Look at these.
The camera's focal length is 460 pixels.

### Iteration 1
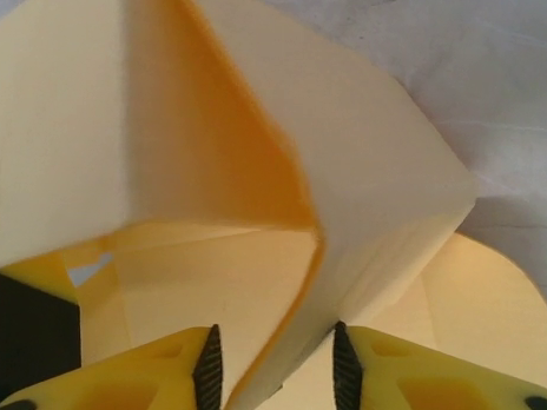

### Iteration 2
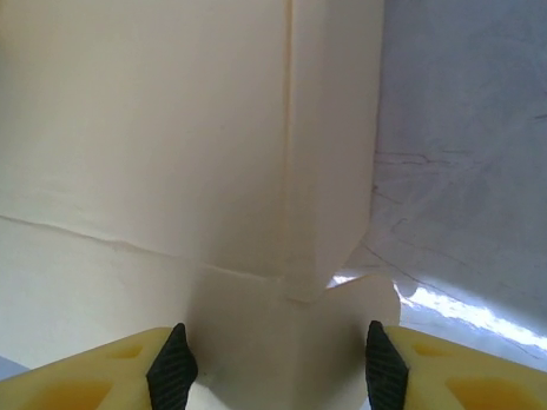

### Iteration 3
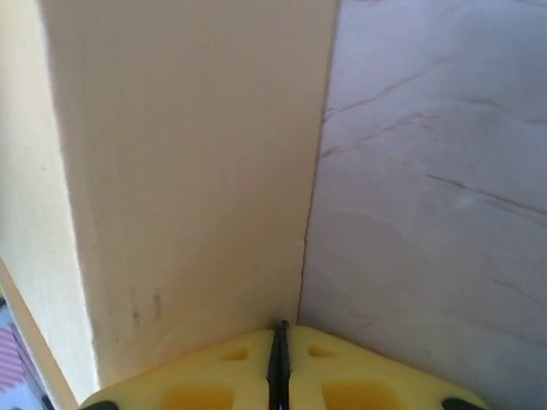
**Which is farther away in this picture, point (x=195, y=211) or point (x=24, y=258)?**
point (x=24, y=258)

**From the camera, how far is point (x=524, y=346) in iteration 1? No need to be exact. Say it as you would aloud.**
six inches

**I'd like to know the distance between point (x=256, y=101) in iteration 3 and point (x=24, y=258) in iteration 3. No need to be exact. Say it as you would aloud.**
three inches

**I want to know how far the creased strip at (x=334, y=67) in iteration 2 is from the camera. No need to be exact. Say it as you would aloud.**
three inches

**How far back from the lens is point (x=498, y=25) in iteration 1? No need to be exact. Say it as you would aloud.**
five inches

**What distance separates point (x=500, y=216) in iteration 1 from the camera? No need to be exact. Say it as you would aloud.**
five inches

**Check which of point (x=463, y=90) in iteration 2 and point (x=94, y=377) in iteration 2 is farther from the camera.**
point (x=463, y=90) in iteration 2

